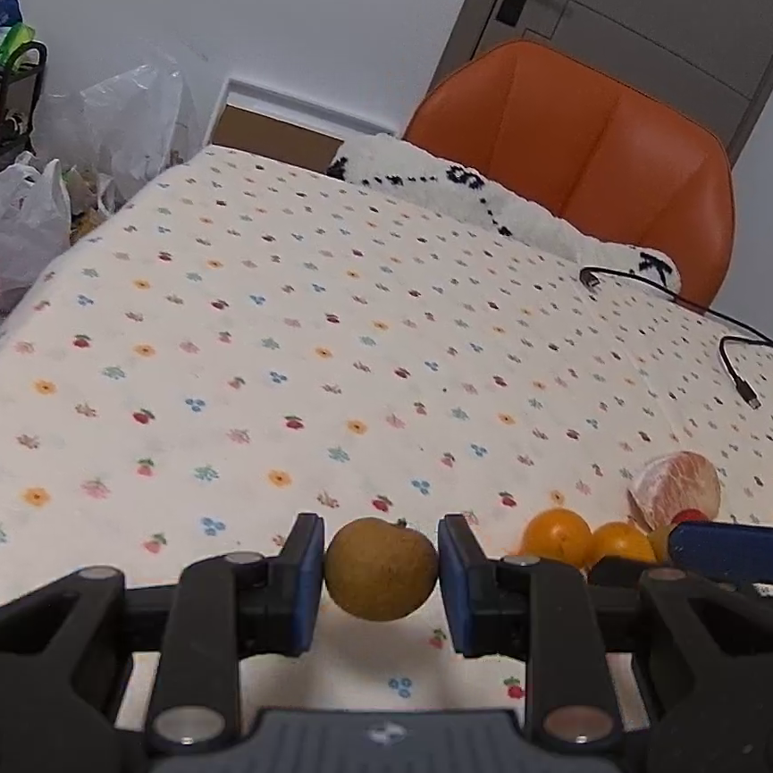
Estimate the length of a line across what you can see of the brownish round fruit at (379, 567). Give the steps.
True size ~ 2.2 cm
Opposite edges: (365, 618), (393, 523)
Size in pixels = sqrt((393 - 365)**2 + (618 - 523)**2) = 99 px
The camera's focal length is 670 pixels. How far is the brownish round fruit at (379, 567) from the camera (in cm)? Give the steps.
Distance = focal length * true size / size in pixels = 670 * 2.2 / 99 = 14.9 cm
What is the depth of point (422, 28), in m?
1.507
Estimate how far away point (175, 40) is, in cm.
149.0
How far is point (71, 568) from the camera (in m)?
0.165
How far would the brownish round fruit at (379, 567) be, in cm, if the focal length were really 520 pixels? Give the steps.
Distance = focal length * true size / size in pixels = 520 * 2.2 / 99 = 11.6 cm
